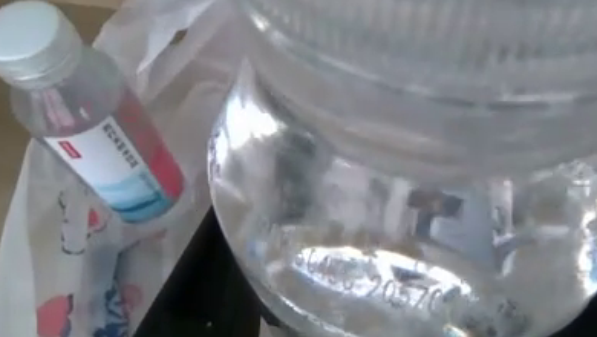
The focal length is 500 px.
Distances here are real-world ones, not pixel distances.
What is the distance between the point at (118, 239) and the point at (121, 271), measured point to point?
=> 2.5 cm
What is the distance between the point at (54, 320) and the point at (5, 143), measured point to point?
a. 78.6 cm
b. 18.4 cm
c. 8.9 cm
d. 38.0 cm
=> b.
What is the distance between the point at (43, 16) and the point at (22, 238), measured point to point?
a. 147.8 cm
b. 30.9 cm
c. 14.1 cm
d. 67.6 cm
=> c.
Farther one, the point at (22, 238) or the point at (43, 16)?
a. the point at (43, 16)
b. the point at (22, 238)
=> b.
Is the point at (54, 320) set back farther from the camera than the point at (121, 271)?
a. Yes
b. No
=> b.
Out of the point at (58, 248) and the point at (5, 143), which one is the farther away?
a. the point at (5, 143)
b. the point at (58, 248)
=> a.
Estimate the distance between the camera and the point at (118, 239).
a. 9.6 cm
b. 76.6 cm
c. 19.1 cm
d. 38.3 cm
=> d.
